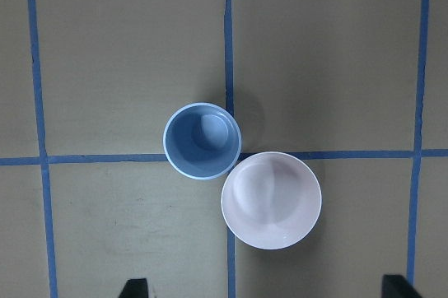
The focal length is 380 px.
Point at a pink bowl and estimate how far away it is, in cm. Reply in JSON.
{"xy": [271, 200], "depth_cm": 49.5}
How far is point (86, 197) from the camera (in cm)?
49.8
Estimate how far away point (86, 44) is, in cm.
47.3
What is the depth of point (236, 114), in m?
0.483
